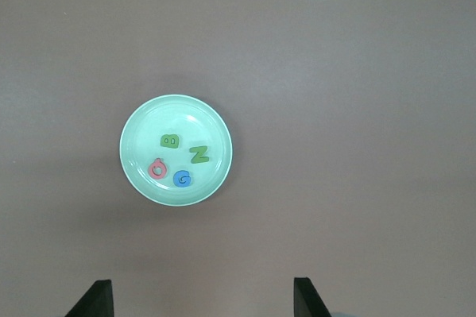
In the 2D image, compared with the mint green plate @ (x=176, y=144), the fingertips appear lower.
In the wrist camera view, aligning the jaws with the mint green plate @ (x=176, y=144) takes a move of 0.070 metres left and 0.062 metres up.
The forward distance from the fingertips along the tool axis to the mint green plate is 0.408 metres.
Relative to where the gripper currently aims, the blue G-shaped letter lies 0.061 metres left and 0.001 metres up.
